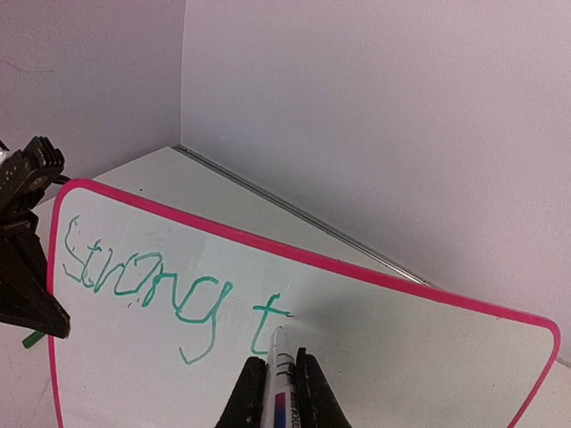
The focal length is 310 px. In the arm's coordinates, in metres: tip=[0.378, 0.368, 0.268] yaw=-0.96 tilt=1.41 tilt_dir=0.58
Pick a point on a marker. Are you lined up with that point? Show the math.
Marker: at (280, 414)
Where the gripper would land, going straight down: (286, 368)
Error right in the picture ≈ -0.005 m
Error up in the picture ≈ -0.023 m
Picture right, in the arm's axes = (cos(yaw), sin(yaw)) = (cos(-0.96), sin(-0.96)) = (0.574, -0.819)
Picture up, in the arm's axes = (-sin(yaw), cos(yaw)) = (0.819, 0.574)
Move = error right × picture right + error up × picture up = -0.005 × (0.574, -0.819) + (-0.023) × (0.819, 0.574) = (-0.022, -0.009) m
Goal = tip + move = (0.378, 0.368) + (-0.022, -0.009) = (0.356, 0.359) m
Length of the move = √((-0.022)² + (-0.009)²) = 0.024 m
Lined up (within 0.02 m)? 0.024 ≥ 0.02, so no
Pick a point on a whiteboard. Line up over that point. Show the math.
Whiteboard: at (173, 294)
Where the gripper would land, going straight down: (286, 368)
Error right in the picture ≈ -0.057 m
Error up in the picture ≈ 0.063 m
Picture right, in the arm's axes = (cos(yaw), sin(yaw)) = (cos(-0.96), sin(-0.96)) = (0.574, -0.819)
Picture up, in the arm's axes = (-sin(yaw), cos(yaw)) = (0.819, 0.574)
Move = error right × picture right + error up × picture up = -0.057 × (0.574, -0.819) + 0.063 × (0.819, 0.574) = (0.019, 0.083) m
Goal = tip + move = (0.378, 0.368) + (0.019, 0.083) = (0.397, 0.451) m
Length of the move = √(0.019² + 0.083²) = 0.085 m
Lined up before moving (within 0.02 m)? 0.085 ≥ 0.02, so no
